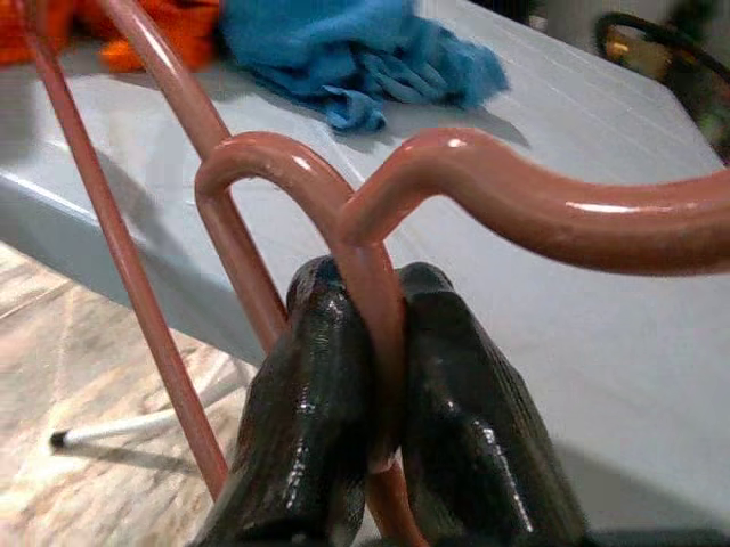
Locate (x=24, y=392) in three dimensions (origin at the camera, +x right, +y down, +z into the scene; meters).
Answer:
(-0.611, 0.222, 0.827)

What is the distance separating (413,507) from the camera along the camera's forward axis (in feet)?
0.215

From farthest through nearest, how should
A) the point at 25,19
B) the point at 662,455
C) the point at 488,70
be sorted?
the point at 488,70 > the point at 25,19 > the point at 662,455

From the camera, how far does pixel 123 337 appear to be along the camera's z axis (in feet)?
3.086

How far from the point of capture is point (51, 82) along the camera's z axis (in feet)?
0.650

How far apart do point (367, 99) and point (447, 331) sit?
0.814 feet

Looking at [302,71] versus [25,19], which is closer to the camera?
[25,19]

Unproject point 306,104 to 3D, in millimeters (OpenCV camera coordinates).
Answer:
(-37, -103, 288)

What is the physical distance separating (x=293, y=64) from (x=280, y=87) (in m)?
0.017

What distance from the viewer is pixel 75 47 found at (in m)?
0.264

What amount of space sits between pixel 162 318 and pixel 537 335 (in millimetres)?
151

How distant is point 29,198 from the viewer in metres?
0.172

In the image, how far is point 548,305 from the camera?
8.37 inches

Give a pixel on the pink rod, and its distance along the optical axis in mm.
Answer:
(479,171), 55 mm

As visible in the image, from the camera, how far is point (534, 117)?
408 mm

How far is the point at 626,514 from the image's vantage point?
0.523 feet

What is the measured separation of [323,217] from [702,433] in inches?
7.56

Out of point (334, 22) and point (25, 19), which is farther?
point (334, 22)
